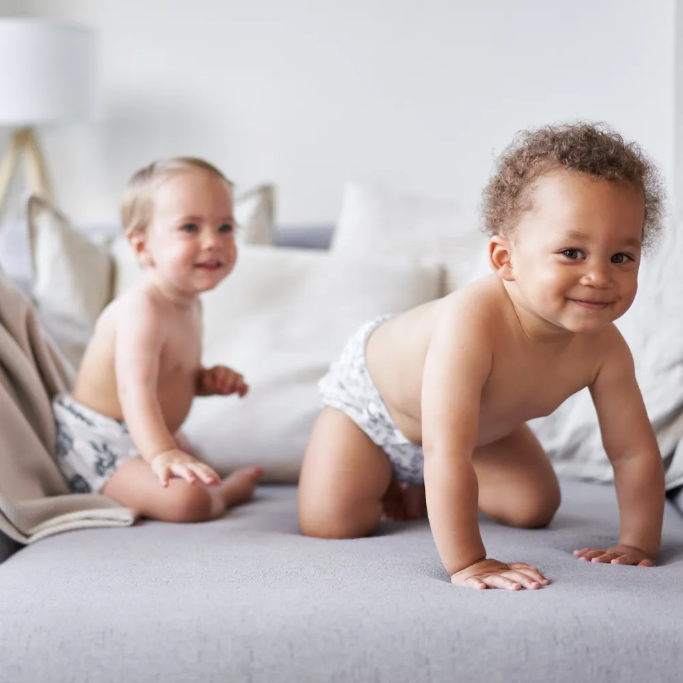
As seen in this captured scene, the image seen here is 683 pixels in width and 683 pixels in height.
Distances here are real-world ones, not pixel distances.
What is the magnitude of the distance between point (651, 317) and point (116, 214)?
6.56ft

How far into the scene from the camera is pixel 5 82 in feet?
8.40

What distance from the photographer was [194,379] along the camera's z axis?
1.59 m

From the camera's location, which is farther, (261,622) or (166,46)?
(166,46)

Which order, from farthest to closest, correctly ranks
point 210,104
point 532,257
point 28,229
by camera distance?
point 210,104, point 28,229, point 532,257

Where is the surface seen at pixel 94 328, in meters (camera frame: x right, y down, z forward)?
(-0.49, -0.03, 1.81)

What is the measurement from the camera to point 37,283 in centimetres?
187

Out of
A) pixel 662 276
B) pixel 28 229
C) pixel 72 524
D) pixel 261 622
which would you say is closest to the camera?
pixel 261 622

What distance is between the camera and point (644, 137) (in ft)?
8.35

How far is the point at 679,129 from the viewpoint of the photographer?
2422 millimetres

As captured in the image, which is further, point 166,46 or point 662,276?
point 166,46

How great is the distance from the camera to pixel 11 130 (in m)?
3.17

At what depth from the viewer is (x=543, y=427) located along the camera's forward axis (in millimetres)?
1562

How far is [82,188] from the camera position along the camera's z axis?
3.03 metres

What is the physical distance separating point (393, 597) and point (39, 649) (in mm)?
343

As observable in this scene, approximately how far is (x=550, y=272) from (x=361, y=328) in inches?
18.6

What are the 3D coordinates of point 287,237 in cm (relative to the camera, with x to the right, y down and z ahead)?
(-13, -25, 221)

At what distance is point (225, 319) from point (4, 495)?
657 millimetres

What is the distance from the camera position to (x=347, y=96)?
9.05 feet

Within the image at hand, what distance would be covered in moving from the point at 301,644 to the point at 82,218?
2.45m

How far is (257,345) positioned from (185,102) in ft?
4.60

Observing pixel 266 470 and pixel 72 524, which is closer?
pixel 72 524

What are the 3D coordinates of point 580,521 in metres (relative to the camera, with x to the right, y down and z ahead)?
(0.34, 0.26, 1.30)
